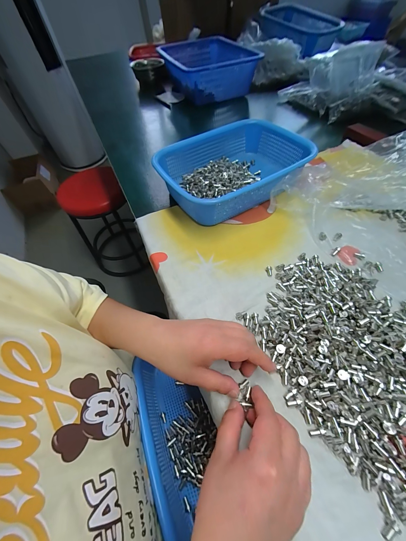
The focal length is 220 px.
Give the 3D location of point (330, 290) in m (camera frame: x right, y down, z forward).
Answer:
(0.180, 0.029, 0.308)

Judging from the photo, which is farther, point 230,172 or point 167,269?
point 230,172

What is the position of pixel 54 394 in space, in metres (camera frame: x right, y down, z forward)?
(-0.129, 0.108, 0.190)

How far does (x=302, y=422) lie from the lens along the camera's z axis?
0.23 m

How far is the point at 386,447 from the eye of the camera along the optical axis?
211mm

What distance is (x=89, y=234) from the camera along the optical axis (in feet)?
4.64

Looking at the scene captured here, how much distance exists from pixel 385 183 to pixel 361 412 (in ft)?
1.23

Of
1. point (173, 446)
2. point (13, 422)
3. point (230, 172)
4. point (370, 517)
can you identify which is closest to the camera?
point (13, 422)

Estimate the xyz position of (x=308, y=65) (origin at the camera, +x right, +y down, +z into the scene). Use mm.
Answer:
(291, -568, 603)

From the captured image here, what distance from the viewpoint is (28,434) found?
0.17 m

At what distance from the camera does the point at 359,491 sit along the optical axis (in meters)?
0.20

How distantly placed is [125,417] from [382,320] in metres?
0.33

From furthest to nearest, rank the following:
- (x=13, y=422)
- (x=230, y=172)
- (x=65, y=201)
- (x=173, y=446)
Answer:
(x=65, y=201) > (x=230, y=172) > (x=173, y=446) > (x=13, y=422)

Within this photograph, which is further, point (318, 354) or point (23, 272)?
point (318, 354)

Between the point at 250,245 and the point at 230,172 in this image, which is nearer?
the point at 250,245

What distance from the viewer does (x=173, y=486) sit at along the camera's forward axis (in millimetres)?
306

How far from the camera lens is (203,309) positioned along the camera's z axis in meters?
0.31

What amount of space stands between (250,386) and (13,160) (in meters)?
2.52

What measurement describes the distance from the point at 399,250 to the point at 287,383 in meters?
0.29

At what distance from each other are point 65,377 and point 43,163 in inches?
91.88

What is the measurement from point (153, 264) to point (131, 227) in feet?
4.03

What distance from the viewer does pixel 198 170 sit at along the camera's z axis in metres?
0.49

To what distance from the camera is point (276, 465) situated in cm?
16.7
